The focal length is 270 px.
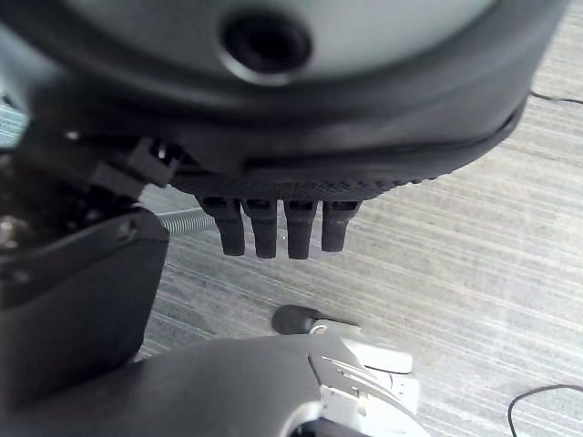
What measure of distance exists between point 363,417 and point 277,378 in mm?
38

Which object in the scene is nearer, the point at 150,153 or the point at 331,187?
the point at 150,153

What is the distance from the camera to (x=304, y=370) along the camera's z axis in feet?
0.379

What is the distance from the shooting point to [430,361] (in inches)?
22.28

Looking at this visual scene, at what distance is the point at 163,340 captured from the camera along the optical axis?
0.632 metres

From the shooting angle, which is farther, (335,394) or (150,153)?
(335,394)

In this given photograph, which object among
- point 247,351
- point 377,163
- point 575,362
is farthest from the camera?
point 575,362

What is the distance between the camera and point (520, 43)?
1.89 inches

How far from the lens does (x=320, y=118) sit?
5.6 centimetres

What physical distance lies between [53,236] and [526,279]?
741mm

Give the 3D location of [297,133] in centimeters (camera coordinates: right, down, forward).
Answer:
(0.1, -2.0, 5.8)

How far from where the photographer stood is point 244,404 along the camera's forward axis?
0.253ft

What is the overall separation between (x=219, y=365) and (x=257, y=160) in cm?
6.9

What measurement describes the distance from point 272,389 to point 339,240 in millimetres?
91

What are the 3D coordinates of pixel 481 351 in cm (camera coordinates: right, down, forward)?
(38.4, 25.0, 55.4)

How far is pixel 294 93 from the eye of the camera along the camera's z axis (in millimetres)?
51

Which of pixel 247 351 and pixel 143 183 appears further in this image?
pixel 247 351

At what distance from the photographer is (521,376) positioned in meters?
0.539

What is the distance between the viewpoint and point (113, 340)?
2.58 inches

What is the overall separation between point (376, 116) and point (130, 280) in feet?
0.218

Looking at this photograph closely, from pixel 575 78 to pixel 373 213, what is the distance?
1.799ft

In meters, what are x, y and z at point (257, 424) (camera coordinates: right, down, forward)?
(-0.009, 0.051, 0.071)

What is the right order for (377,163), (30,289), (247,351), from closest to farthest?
(30,289) < (377,163) < (247,351)
